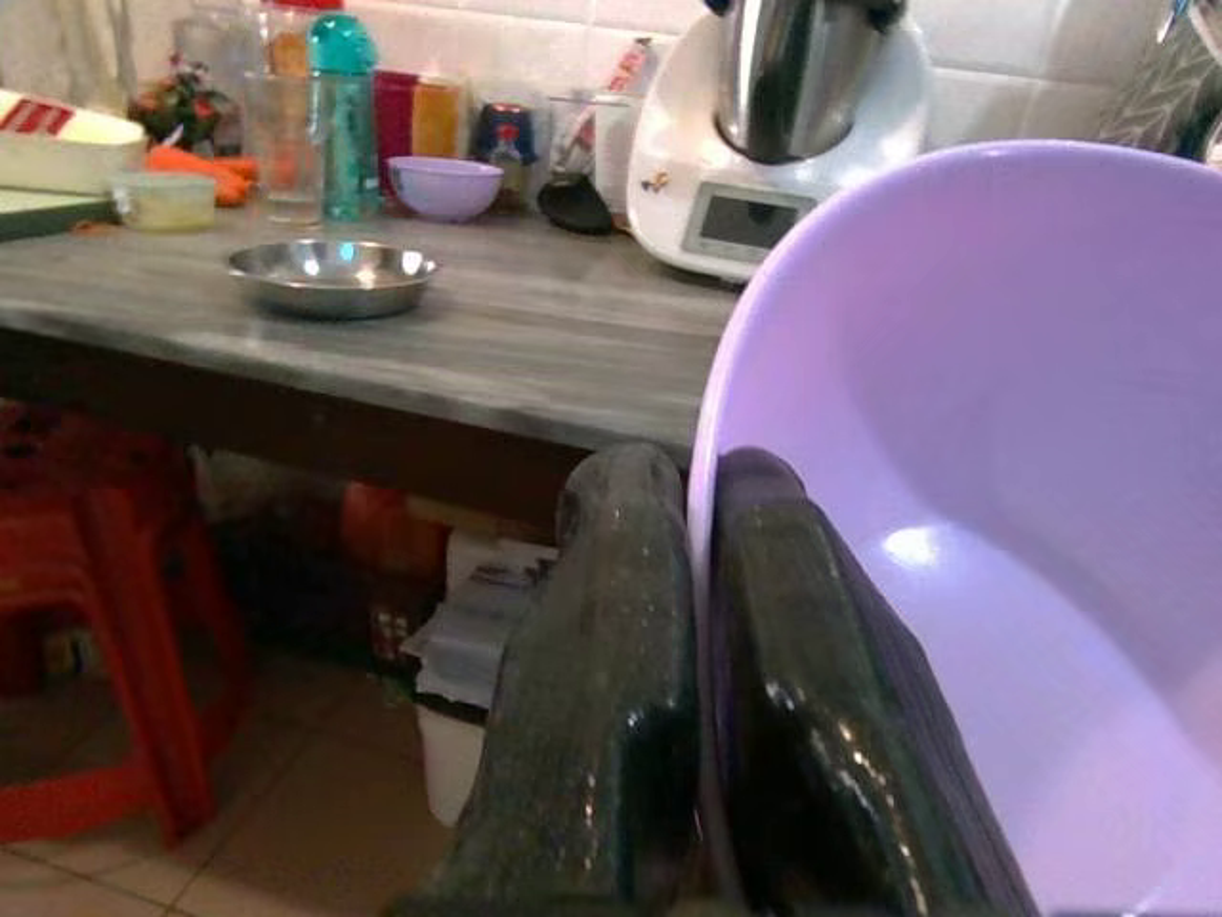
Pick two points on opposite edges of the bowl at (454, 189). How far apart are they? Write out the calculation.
Actual size ≈ 12.3 cm
Edges: (394, 189), (499, 189)
Size in the image = 499 - 394 = 105 px
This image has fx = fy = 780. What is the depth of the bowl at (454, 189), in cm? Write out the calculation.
Distance from the camera = focal length * actual size / size in the image = 780 * 12.3 / 105 = 91.4 cm
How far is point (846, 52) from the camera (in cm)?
74.6
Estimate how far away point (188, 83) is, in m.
0.995
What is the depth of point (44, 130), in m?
0.748
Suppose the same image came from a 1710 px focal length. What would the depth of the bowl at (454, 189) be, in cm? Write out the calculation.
Distance from the camera = focal length * actual size / size in the image = 1710 * 12.3 / 105 = 200.3 cm
